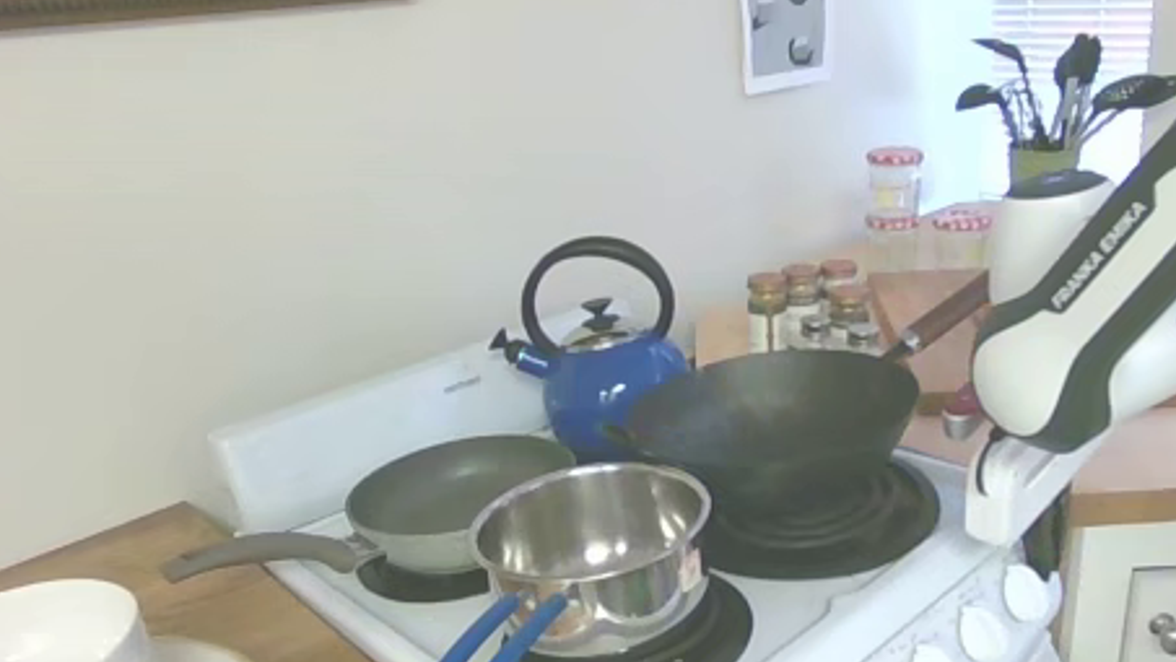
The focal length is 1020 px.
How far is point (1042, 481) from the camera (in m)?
0.77
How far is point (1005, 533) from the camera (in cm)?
74.2
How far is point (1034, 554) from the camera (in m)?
0.85
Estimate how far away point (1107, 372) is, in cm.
56.8
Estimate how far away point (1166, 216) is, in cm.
50.3
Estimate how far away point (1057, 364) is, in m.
0.58
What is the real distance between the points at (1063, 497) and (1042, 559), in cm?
6.1
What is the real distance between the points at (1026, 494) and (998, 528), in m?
0.03
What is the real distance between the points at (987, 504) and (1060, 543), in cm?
14.5
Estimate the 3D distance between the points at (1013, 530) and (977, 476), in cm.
5.6
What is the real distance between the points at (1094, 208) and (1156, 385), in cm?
12.6
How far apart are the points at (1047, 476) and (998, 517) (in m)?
0.06
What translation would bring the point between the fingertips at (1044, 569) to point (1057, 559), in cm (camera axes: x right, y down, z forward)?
0.5, -1.2, -1.7
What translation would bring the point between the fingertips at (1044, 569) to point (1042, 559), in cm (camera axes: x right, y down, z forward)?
-0.8, -1.2, -1.8
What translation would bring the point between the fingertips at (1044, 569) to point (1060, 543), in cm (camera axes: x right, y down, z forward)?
0.5, -2.5, -2.2
